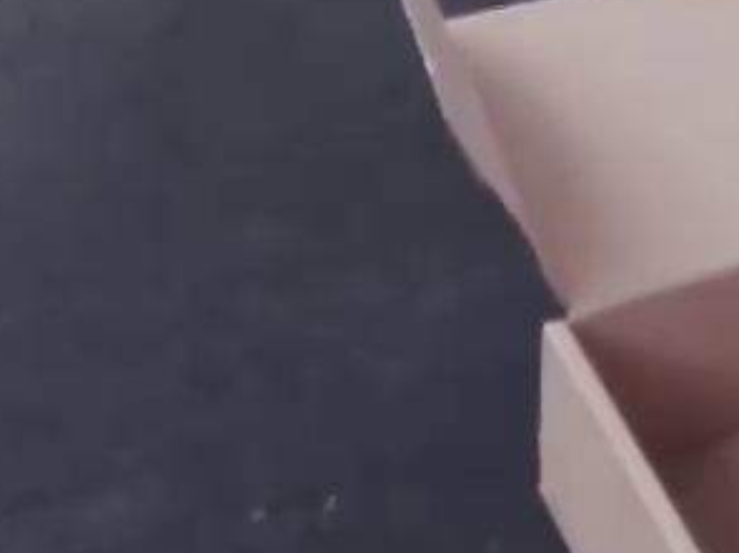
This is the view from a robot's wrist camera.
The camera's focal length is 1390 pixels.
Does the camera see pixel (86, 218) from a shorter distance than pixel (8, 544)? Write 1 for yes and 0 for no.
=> 0
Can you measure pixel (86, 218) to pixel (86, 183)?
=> Approx. 2.3 cm.
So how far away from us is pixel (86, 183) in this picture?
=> Approx. 58.8 cm.
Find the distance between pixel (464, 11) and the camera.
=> Approx. 65.8 cm.
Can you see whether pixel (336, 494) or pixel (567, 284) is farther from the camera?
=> Pixel (336, 494).
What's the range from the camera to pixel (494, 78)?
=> Approx. 45.0 cm.
